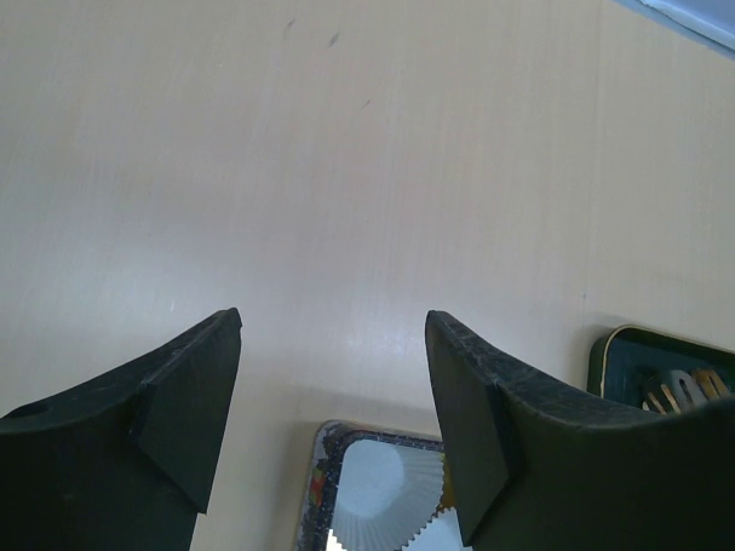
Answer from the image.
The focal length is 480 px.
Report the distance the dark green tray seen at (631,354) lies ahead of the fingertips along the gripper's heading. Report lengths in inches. 4.2 in
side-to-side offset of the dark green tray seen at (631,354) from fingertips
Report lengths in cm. Right: 23.8 cm
